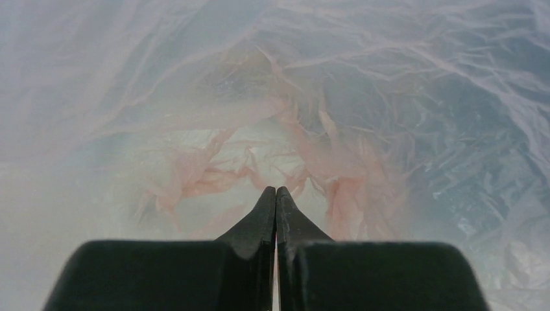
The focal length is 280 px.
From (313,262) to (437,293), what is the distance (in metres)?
0.013

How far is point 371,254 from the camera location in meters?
0.033

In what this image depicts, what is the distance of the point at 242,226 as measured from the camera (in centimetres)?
9.1

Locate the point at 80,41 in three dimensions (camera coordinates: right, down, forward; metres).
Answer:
(-0.241, -0.144, 0.338)

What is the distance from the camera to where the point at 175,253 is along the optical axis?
33 millimetres

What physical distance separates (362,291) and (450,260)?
1.1cm

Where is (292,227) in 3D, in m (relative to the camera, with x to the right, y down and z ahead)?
(0.005, 0.022, 0.089)

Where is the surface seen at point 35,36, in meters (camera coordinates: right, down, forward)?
(-0.273, -0.138, 0.313)

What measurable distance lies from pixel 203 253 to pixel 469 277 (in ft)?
0.098

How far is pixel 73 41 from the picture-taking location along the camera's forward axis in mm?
339

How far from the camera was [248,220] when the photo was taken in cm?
9.7

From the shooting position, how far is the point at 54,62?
0.329 meters

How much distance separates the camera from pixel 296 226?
0.090 m

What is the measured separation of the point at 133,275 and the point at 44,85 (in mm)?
393

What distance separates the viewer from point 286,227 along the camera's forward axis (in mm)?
89

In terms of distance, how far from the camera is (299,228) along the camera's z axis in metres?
0.088

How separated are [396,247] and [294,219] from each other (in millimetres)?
64
